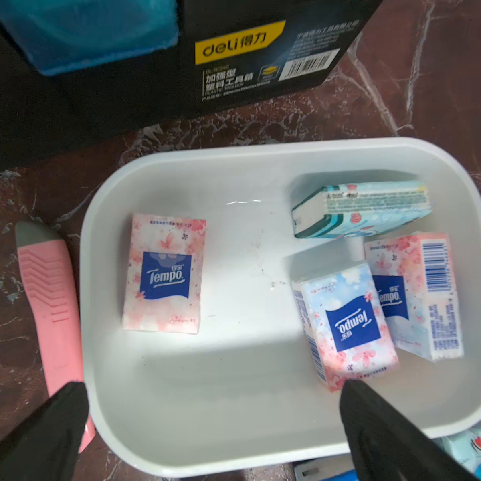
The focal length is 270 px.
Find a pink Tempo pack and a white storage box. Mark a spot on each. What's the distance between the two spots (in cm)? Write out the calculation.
Pink Tempo pack: pixel (162, 304), depth ≈ 18.0 cm
White storage box: pixel (212, 401), depth ≈ 18.9 cm
Gap across the image ≈ 7.4 cm
Depth gap = 18.9 − 18.0 = 0.9 cm
Distance = √(gap across the image² + depth gap²) = √(7.4² + 0.9²) = 7.5 cm
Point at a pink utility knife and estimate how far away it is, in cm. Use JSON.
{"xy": [44, 256], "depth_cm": 19.5}
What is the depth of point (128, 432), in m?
0.148
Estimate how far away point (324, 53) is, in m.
0.191
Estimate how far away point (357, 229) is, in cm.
18.9
